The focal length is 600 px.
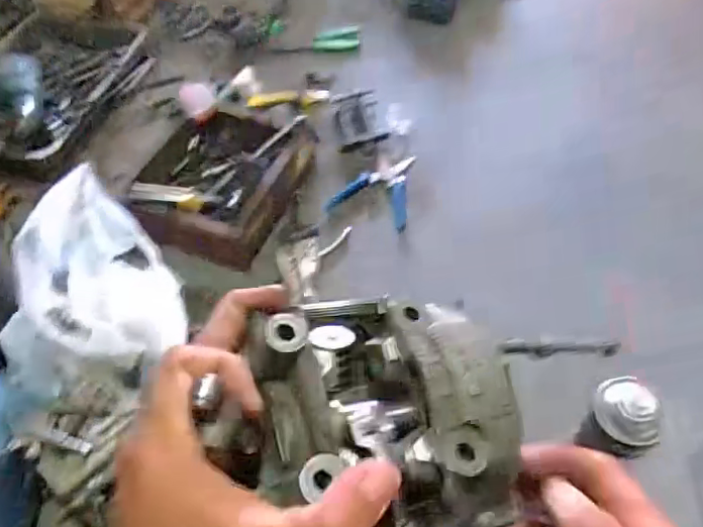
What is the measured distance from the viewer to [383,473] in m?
0.22

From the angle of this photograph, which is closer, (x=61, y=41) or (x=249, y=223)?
(x=249, y=223)

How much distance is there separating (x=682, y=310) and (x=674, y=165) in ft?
0.85

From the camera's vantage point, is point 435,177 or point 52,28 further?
point 435,177

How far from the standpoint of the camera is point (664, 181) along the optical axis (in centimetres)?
109.6

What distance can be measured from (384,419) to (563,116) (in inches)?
42.62

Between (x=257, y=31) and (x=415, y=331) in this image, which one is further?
(x=257, y=31)

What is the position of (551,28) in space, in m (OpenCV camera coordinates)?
(0.422, -0.495, 1.268)

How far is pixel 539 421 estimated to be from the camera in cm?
122.0

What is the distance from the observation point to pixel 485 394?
0.855ft

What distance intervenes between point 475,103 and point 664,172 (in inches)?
16.02

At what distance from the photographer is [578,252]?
1.22 m

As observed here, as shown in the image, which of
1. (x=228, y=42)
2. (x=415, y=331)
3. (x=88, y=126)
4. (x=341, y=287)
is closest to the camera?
(x=415, y=331)

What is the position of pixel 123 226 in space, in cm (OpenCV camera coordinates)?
(-30.4, -4.9, 80.4)

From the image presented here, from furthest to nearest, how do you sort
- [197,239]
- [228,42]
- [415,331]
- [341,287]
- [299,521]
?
[228,42]
[341,287]
[197,239]
[415,331]
[299,521]

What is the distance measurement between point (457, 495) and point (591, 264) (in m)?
1.06

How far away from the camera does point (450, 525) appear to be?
250mm

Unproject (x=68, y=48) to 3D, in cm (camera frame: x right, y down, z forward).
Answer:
(-54.4, -41.2, 115.6)

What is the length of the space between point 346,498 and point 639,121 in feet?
3.65

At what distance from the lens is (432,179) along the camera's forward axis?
137.9cm

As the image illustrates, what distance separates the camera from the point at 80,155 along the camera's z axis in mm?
1077

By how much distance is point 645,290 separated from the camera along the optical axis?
112.1 centimetres

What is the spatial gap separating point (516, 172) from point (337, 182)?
46.4cm
